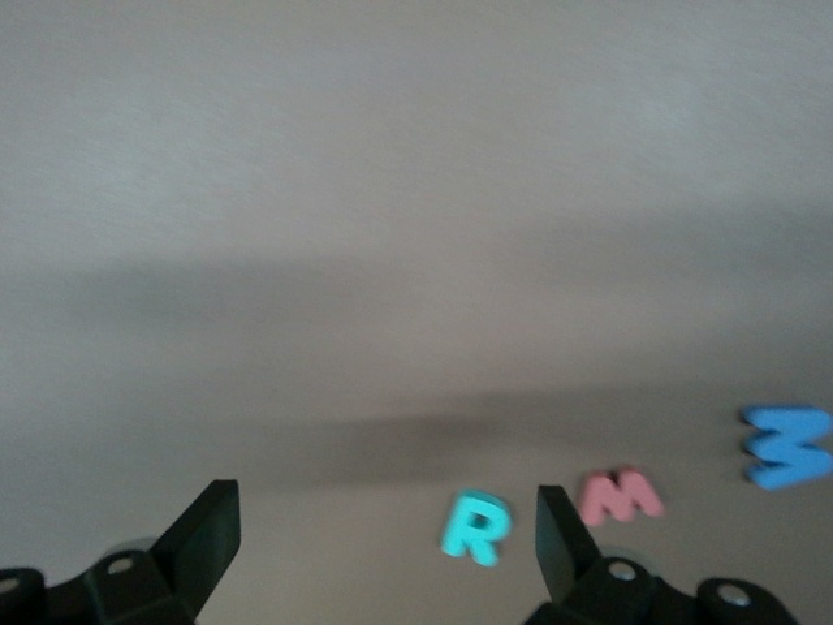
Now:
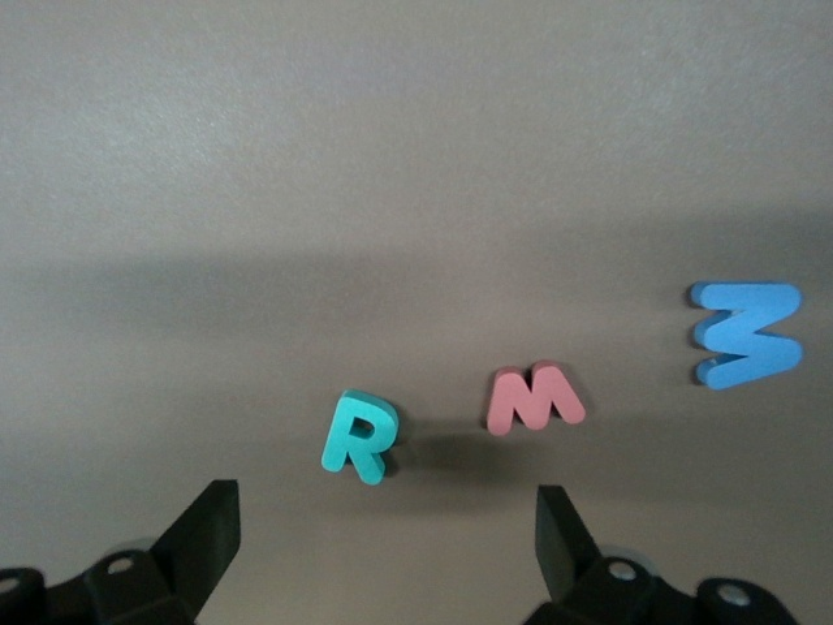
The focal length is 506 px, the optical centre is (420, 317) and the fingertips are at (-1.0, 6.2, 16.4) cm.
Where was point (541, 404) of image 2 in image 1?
[626, 501]
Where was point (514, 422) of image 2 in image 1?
[602, 513]
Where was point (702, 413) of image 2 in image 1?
[754, 505]
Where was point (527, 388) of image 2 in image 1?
[615, 489]
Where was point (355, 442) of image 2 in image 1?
[473, 531]
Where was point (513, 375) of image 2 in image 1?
[602, 479]
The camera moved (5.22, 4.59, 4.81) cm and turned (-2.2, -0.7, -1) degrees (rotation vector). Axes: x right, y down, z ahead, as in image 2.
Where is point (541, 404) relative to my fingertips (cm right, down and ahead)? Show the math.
Same point in image 1: (626, 501)
Lens distortion: small
Without the rotation = (626, 501) rotated by (2.2, 0.7, 1) degrees = (627, 484)
Shift in x = 627 - 541 = 86 px
Pixels from centre = 627 - 420 = 207 px
Depth = (focal length × move right - pixels from centre × move ahead) / shift = (506 × 5.22 - 207 × 4.81) / 86 = (2641.32 - 995.67) / 86 = 1645.65 / 86 = 19.1 cm
Right of the camera = (x - centre x) × depth / focal length = (541 - 420) × 19.1 / 506 = 4.6 cm
Down from the camera = (y - centre y) × depth / focal length = (404 - 317) × 19.1 / 506 = 3.3 cm
Offset = (right, down, depth) - fingertips = (4.6, 3.3, 19.1) - (-1.0, 6.2, 16.4) = (5.6, -2.9, 2.7) cm
Between the fingers? no
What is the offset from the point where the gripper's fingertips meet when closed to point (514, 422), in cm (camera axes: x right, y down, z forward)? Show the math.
Same point in image 1: (602, 513)
Lens distortion: small
Without the rotation = (602, 513) rotated by (2.2, 0.7, 1) degrees = (603, 495)
Shift in x = 603 - 514 = 89 px
Pixels from centre = 603 - 420 = 183 px
Depth = (focal length × move right - pixels from centre × move ahead) / shift = (506 × 5.22 - 183 × 4.81) / 89 = (2641.32 - 880.23) / 89 = 1761.09 / 89 = 19.8 cm
Right of the camera = (x - centre x) × depth / focal length = (514 - 420) × 19.8 / 506 = 3.7 cm
Down from the camera = (y - centre y) × depth / focal length = (422 - 317) × 19.8 / 506 = 4.1 cm
Offset = (right, down, depth) - fingertips = (3.7, 4.1, 19.8) - (-1.0, 6.2, 16.4) = (4.7, -2.1, 3.4) cm
Between the fingers? no
